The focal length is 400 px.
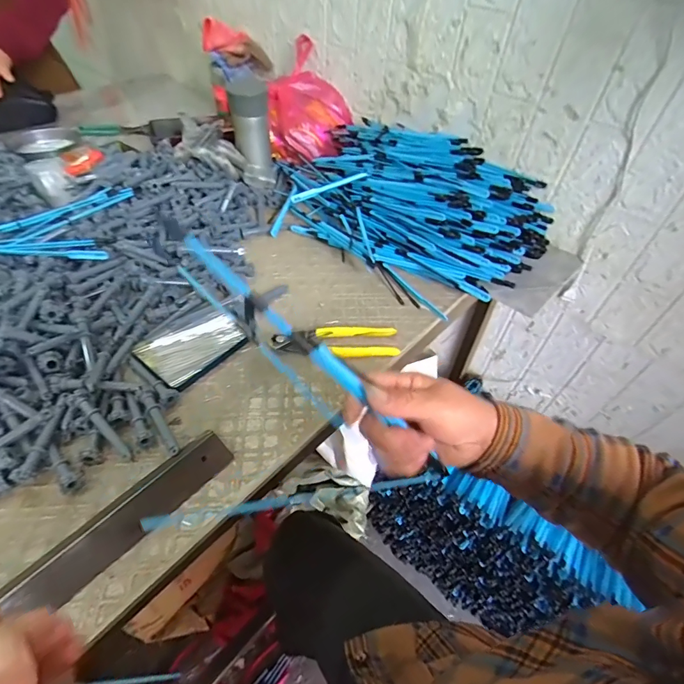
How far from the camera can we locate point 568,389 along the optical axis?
2.675 feet

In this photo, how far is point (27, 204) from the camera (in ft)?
2.175

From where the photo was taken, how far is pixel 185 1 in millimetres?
997

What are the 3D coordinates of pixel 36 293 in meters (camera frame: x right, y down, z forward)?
(-0.369, -0.058, 0.481)

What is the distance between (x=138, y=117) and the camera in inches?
44.27

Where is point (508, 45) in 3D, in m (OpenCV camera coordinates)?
(0.244, -0.434, 0.581)

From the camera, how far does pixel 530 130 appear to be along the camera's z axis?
2.043 feet

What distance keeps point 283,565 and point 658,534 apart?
0.434m

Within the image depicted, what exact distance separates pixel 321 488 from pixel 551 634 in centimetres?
74.8

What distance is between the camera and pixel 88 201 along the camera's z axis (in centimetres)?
60.2

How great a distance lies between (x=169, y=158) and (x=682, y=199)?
2.567 feet

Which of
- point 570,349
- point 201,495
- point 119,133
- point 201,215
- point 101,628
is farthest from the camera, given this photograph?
point 119,133

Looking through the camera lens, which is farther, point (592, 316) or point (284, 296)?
point (592, 316)

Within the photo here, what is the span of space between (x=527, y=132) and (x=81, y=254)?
0.693m

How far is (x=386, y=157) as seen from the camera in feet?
2.264

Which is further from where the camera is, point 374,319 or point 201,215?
point 201,215

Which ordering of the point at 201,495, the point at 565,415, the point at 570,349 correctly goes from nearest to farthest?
1. the point at 201,495
2. the point at 570,349
3. the point at 565,415

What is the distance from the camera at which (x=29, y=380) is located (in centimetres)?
43.1

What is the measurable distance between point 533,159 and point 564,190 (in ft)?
0.228

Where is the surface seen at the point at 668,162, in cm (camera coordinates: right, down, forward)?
(42.7, -23.5, 52.0)

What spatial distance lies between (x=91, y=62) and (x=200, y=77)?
638 mm

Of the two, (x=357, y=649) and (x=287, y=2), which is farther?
(x=287, y=2)

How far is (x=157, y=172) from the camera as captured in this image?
692mm
